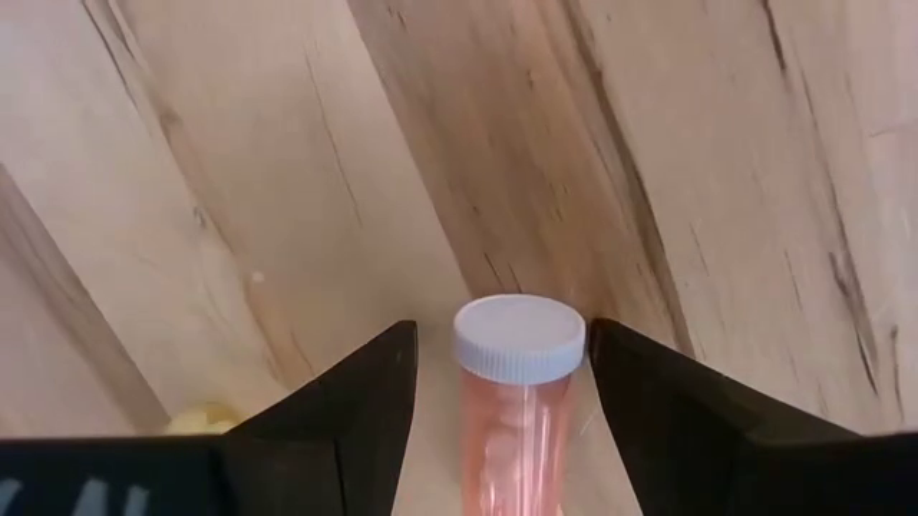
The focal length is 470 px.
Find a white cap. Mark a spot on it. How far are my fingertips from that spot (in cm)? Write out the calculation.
Where the fingertips would meet: at (514, 335), depth ≈ 10.9 cm
White cap: at (521, 331), depth ≈ 9.9 cm
Ahead = object depth − fingertip depth = 9.9 − 10.9 = -1.0 cm
Right of the fingertips ≈ 0.0 cm
Down from the fingertips ≈ -0.3 cm
Total distance = √(ahead² + right² + down²) = √((-1.0)² + 0.0² + (-0.3)²) = 1.0 cm
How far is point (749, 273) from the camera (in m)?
0.105
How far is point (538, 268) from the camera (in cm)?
10.8
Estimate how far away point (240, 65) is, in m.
0.098
